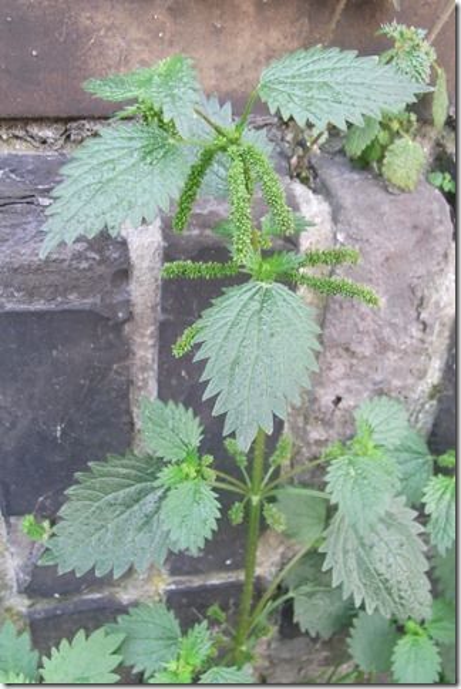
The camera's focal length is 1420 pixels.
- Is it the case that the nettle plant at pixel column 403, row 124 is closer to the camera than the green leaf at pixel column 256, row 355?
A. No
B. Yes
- A
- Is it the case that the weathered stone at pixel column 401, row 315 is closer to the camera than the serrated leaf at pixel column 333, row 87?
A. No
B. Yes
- A
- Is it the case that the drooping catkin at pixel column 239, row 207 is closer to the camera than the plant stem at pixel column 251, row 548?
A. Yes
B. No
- A
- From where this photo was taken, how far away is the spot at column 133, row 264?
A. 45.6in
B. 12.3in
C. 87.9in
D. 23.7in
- D
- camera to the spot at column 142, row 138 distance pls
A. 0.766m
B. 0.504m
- B
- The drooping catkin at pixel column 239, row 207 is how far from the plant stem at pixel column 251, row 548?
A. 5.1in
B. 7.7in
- B
